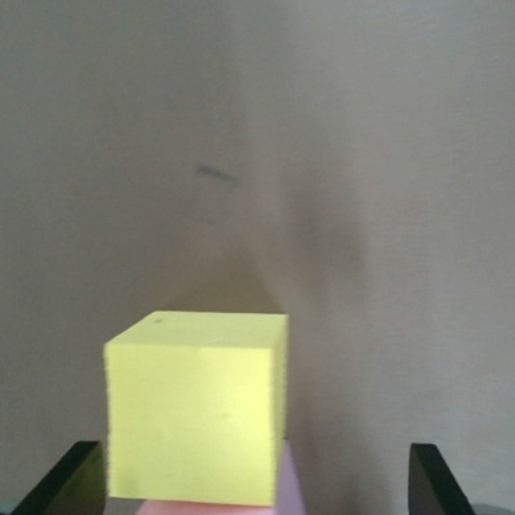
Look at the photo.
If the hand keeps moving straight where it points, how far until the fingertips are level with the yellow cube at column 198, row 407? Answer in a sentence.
Along where the gripper points, the separation between its tips and the yellow cube at column 198, row 407 is 1 in.
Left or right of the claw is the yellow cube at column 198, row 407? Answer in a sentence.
With respect to the fingers, the yellow cube at column 198, row 407 is located on the left.
